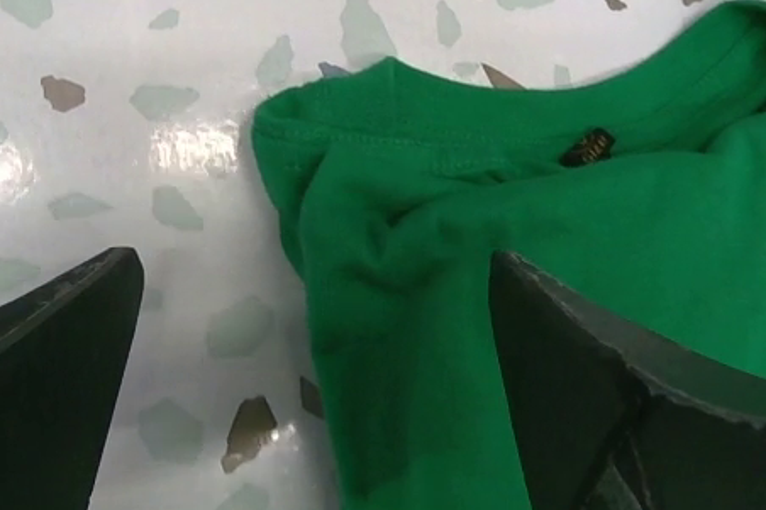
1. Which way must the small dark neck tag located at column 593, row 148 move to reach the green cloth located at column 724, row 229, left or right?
right
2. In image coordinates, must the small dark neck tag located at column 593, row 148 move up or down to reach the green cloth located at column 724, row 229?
down
